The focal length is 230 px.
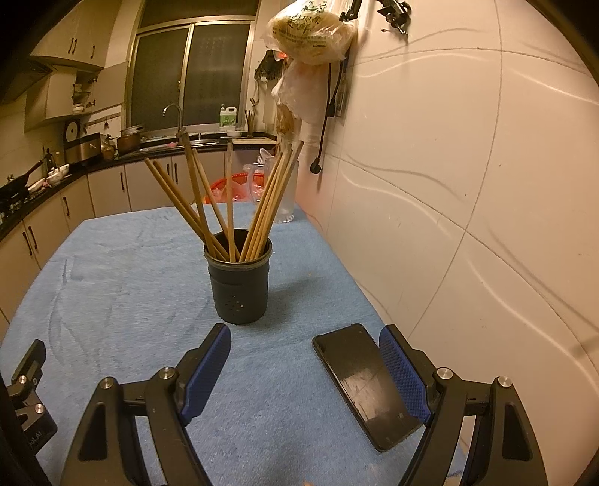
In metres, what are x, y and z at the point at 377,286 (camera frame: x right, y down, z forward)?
(0.170, 0.050, 0.508)

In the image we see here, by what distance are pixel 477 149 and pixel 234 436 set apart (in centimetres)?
45.0

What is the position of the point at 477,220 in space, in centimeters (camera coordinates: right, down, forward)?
(24.2, -6.1, 25.0)

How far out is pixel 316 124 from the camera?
644 mm

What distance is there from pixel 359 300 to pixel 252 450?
0.264 m

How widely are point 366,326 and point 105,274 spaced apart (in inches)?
18.09

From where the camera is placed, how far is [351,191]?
57.7 cm

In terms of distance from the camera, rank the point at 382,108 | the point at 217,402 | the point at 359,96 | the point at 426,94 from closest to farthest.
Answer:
1. the point at 217,402
2. the point at 426,94
3. the point at 382,108
4. the point at 359,96

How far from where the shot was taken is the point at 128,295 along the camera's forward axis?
0.940 feet

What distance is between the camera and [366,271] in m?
0.550

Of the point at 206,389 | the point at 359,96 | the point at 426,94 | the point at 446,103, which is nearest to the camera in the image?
the point at 206,389

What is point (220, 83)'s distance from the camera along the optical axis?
1.447 meters

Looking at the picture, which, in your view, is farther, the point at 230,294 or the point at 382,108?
the point at 382,108

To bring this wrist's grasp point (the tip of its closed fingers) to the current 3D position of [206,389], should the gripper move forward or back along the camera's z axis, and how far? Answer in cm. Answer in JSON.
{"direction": "back", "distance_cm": 5.3}

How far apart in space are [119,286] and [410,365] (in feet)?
1.361

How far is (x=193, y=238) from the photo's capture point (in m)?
0.444

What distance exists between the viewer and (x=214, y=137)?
64.80 inches

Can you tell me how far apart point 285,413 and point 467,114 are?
17.73 inches

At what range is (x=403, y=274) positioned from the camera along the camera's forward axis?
1.383 feet

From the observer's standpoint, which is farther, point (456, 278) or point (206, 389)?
point (456, 278)

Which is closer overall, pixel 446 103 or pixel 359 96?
pixel 446 103

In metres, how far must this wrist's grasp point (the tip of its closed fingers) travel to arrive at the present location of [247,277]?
0.135

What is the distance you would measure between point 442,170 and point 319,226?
21.27 inches

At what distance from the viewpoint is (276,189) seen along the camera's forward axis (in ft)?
0.887

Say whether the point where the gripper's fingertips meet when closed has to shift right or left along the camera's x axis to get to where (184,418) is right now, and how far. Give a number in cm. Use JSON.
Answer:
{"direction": "left", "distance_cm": 4.0}

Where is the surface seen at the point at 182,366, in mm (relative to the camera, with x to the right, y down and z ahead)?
(-47, 40, 74)

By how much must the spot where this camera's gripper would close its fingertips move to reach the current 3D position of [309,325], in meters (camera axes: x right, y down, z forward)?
(0.008, 0.045, 0.173)
